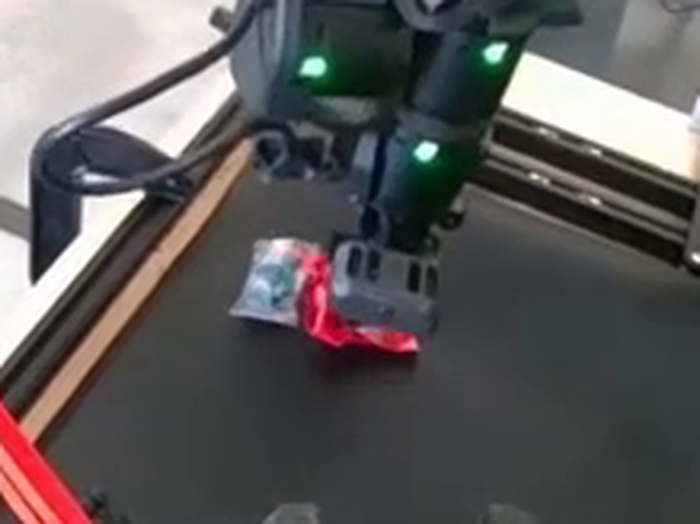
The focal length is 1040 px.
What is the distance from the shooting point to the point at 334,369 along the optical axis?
0.58 meters

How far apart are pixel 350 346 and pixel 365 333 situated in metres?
0.01

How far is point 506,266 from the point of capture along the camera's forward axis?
672 millimetres

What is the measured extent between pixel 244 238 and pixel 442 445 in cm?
18.3

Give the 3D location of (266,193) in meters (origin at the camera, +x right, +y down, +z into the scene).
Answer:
(-0.054, -0.043, 0.677)

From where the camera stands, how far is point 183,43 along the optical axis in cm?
231.6

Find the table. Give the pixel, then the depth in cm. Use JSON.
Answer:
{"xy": [567, 436], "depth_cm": 58.2}

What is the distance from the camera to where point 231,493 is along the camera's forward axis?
514 millimetres

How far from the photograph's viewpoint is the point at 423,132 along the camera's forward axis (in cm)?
50.3

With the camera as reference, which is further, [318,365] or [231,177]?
[231,177]

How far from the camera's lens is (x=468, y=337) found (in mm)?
622

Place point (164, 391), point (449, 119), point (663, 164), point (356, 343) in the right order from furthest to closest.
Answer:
1. point (663, 164)
2. point (356, 343)
3. point (164, 391)
4. point (449, 119)

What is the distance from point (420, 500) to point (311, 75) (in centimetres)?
22.3

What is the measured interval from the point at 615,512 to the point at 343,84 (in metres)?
0.27

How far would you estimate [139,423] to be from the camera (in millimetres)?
532

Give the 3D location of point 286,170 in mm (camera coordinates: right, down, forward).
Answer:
(-34, -46, 545)

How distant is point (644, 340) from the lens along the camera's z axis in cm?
64.7

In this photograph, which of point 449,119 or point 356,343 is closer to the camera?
point 449,119
